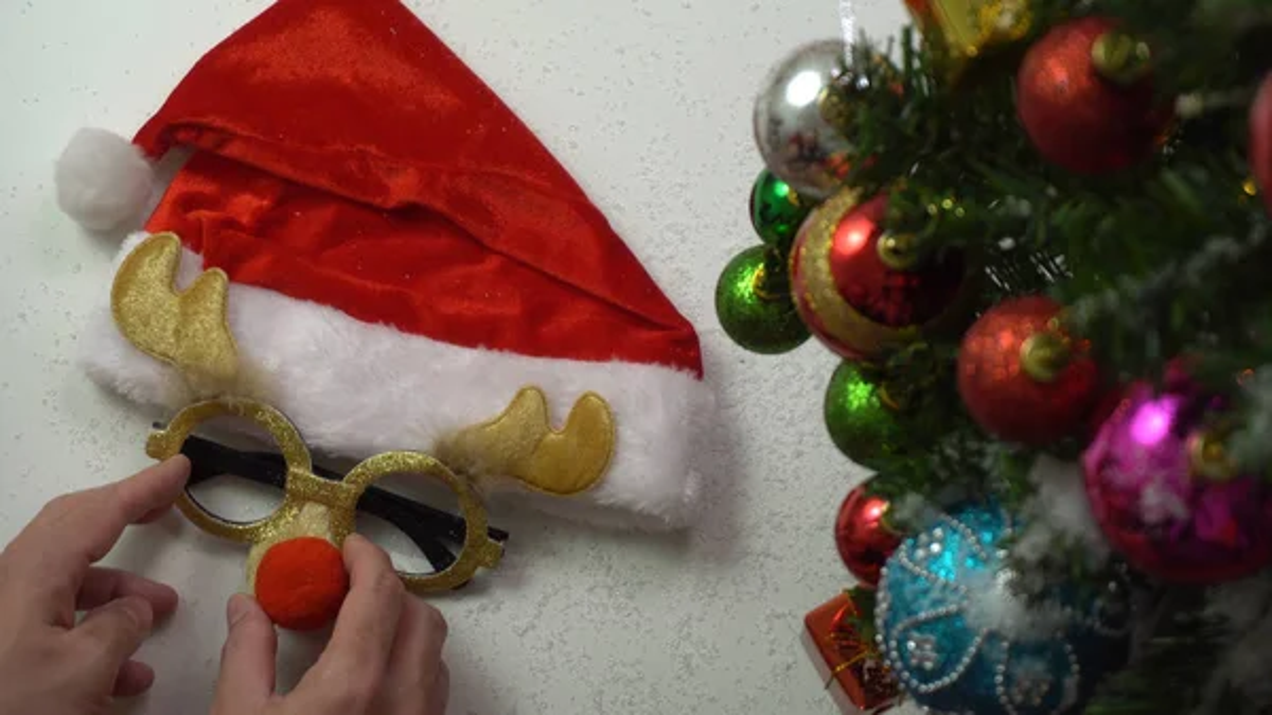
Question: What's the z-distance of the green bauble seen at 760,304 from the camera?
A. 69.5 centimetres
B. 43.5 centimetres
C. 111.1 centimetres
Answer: A. 69.5 centimetres

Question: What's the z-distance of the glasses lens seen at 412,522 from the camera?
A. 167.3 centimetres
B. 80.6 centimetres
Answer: B. 80.6 centimetres

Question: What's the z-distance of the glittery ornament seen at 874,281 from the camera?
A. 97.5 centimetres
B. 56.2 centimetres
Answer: B. 56.2 centimetres

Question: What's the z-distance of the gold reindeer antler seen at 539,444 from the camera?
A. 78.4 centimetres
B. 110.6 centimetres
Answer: A. 78.4 centimetres

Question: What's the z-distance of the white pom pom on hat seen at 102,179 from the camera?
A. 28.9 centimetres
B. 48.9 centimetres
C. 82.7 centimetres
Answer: C. 82.7 centimetres

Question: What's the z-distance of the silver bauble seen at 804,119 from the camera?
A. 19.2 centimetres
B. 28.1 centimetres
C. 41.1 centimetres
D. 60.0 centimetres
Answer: D. 60.0 centimetres

